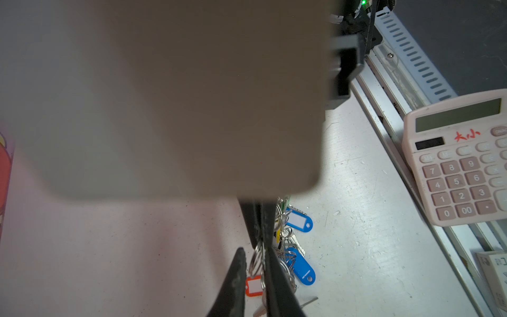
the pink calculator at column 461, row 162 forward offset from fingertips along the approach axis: 5.2 in
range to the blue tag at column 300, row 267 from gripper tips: 7.3 in
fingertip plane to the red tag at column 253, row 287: 3.3 in
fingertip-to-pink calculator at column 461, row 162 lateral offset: right by 10.4 in
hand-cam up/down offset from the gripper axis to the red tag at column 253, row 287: down by 6.9 in
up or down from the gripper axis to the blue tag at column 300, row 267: down
